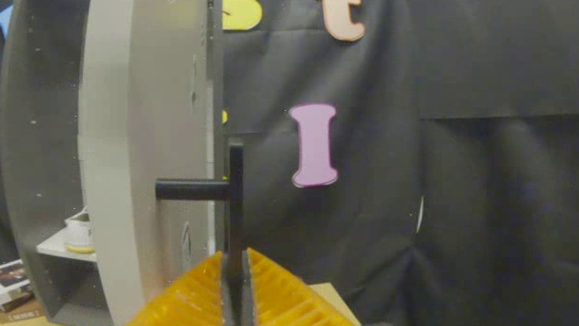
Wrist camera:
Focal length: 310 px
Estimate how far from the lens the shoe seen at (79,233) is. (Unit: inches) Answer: The camera is 9 inches from the shoe seen at (79,233).
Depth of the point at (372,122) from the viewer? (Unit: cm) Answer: 61 centimeters from the camera.
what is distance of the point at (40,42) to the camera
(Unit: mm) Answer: Close to 205 millimeters.
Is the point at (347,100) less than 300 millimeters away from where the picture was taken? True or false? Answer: false
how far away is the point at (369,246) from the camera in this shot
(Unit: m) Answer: Depth: 0.63 meters.
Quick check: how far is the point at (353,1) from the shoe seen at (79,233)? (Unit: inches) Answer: It's about 27 inches.
